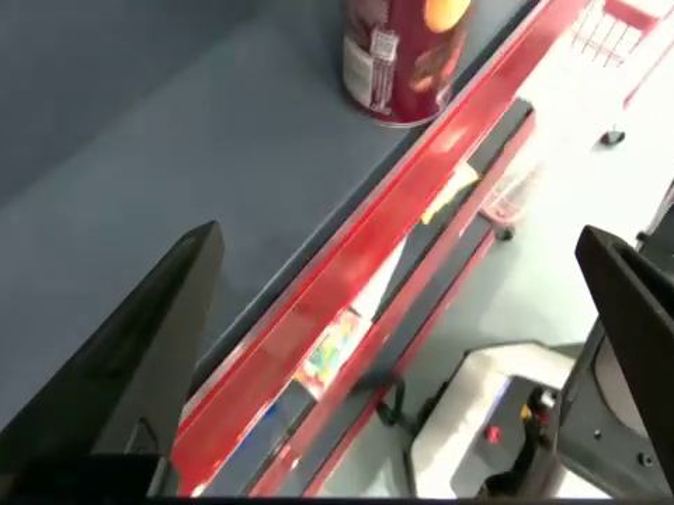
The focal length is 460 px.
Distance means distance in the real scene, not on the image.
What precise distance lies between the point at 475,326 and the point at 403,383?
0.866 feet

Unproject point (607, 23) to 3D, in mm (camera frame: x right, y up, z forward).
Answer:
(427, 363, 706)

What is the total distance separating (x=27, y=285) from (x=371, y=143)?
19.1cm

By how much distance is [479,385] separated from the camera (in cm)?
93.9

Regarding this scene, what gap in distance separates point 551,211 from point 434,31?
4.103 ft

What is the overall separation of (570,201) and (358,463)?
959mm

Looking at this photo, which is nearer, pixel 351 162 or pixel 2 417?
pixel 2 417

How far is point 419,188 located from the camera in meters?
0.274

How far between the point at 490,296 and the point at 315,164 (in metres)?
1.055

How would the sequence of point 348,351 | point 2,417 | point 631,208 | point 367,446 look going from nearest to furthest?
1. point 2,417
2. point 348,351
3. point 367,446
4. point 631,208

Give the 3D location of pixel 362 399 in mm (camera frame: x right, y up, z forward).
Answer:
(58, -324, 1011)

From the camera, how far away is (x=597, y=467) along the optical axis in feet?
1.016

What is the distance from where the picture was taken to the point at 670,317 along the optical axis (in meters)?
0.093

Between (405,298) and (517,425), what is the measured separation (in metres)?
0.445

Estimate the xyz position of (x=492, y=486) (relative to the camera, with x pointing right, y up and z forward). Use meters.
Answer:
(0.301, -0.454, 0.868)

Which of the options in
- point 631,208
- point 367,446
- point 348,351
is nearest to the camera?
point 348,351

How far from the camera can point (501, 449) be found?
2.924 feet

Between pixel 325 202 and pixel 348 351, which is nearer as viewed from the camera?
pixel 325 202

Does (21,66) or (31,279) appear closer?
(31,279)

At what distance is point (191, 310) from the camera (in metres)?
0.109

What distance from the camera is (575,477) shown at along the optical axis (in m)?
0.293

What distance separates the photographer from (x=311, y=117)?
0.916 feet

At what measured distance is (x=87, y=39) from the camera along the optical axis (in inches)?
12.28
